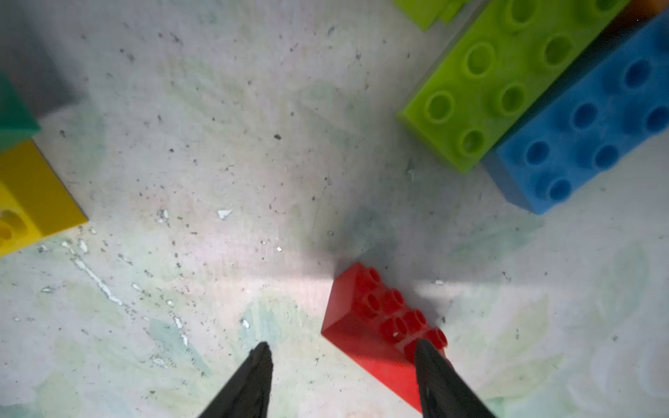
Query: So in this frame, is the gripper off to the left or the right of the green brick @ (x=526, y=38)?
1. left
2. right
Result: 1
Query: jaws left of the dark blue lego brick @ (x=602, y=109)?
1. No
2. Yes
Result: 2
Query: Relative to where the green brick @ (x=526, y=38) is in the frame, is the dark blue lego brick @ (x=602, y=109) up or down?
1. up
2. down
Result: 2
